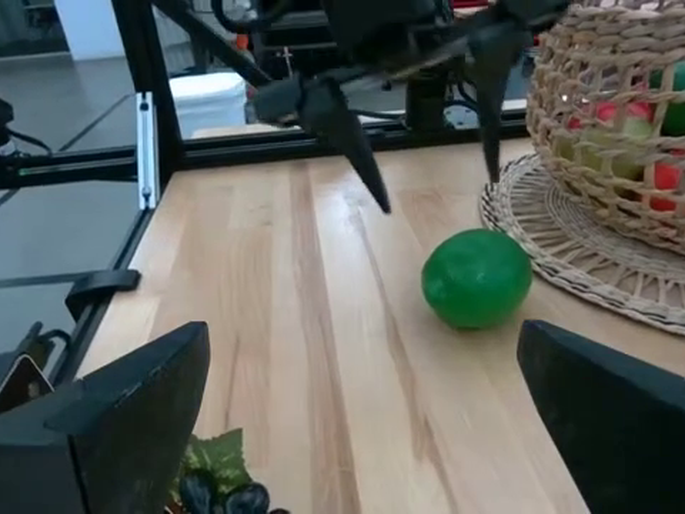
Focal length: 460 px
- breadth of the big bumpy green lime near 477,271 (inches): 2.9
